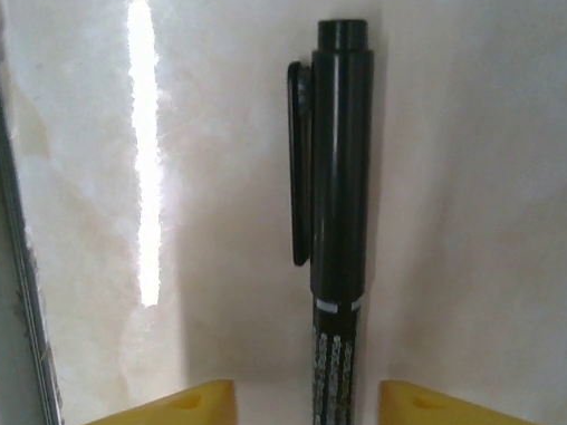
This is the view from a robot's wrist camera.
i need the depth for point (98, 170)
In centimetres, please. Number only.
8.4

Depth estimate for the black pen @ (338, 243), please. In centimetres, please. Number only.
7.7

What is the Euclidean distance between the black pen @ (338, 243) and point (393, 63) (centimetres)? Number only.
3.2

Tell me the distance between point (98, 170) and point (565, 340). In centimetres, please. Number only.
10.1

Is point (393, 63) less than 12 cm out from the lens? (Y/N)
Y.

